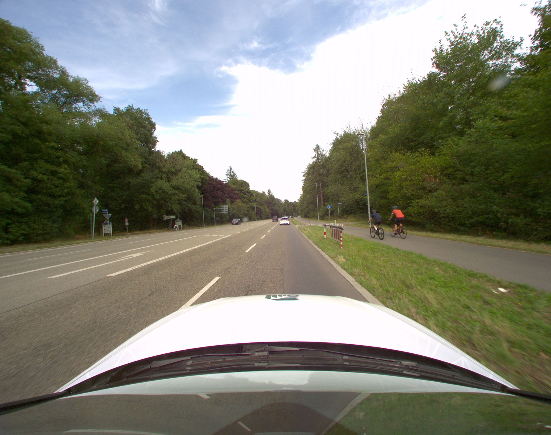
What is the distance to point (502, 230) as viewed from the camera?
899 cm

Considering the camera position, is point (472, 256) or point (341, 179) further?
point (341, 179)

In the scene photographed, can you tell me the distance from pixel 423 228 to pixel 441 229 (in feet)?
7.27

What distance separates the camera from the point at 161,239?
56.7 ft

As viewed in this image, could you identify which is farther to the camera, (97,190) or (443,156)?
(97,190)

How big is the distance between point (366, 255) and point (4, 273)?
485 inches

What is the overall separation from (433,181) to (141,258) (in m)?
15.5

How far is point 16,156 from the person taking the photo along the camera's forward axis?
16202 mm

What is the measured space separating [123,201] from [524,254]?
4279cm

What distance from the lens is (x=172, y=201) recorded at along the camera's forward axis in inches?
1375

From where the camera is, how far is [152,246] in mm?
12670

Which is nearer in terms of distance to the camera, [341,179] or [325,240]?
[325,240]

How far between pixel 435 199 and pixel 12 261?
2143 centimetres

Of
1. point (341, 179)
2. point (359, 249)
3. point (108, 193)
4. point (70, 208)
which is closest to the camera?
point (359, 249)

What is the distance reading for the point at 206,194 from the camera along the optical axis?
52382 mm

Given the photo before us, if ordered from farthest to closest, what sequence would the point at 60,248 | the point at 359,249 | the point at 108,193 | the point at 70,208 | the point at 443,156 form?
1. the point at 108,193
2. the point at 70,208
3. the point at 60,248
4. the point at 443,156
5. the point at 359,249

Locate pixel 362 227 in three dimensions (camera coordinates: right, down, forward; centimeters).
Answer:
(788, 106, 1966)

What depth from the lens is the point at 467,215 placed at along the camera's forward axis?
9.79 meters

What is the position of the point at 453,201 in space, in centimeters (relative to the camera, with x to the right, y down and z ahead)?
(897, -78, 1065)

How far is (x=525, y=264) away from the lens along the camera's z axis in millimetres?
5090

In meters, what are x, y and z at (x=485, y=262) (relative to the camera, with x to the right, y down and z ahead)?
(5.62, 1.24, 5.62)

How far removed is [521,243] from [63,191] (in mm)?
30086

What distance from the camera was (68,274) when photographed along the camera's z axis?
6.28 meters
